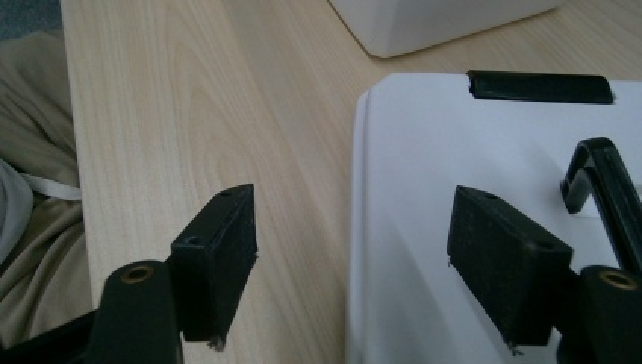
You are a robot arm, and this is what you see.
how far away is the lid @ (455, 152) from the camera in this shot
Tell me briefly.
The lid @ (455, 152) sits 147 mm from the camera.
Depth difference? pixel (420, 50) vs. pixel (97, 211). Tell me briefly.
Pixel (420, 50) is more remote from the camera than pixel (97, 211) by 52 mm.
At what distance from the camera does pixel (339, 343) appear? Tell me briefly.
The estimated depth of pixel (339, 343) from the camera is 137 mm.
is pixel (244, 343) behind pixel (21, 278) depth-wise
Nope
